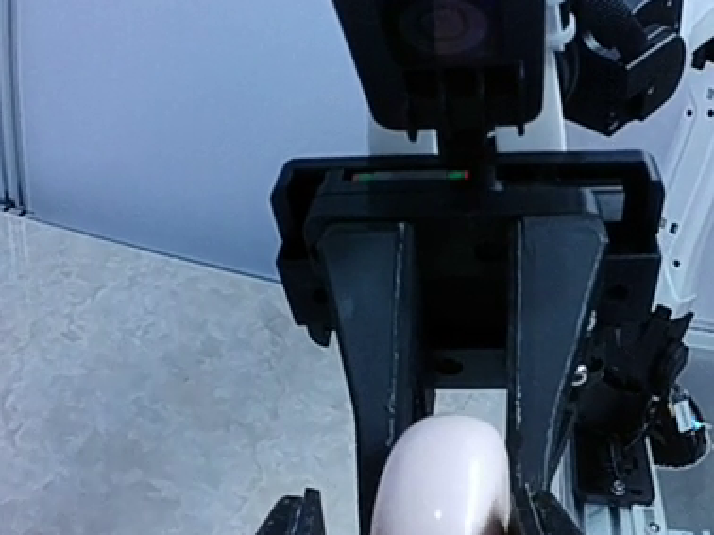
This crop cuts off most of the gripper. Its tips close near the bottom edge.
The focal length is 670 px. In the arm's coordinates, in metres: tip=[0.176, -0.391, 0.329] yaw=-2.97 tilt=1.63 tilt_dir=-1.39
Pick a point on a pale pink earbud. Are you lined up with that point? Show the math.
Pale pink earbud: at (439, 528)
Where the gripper would land if it went straight down: (414, 520)
Error right in the image ≈ 0.002 m
Error up in the image ≈ -0.005 m
Image right, in the arm's axes = (cos(yaw), sin(yaw)) = (cos(-2.97), sin(-2.97)) = (-0.985, -0.171)
Image up, in the arm's axes = (-sin(yaw), cos(yaw)) = (0.171, -0.985)
Move = error right × image right + error up × image up = 0.002 × (-0.985, -0.171) + (-0.005) × (0.171, -0.985) = (-0.003, 0.005) m
Goal = tip + move = (0.176, -0.391) + (-0.003, 0.005) = (0.173, -0.386) m
Distance to move = √((-0.003)² + 0.005²) = 0.006 m
Lined up (within 0.02 m)? 0.006 < 0.02, so yes
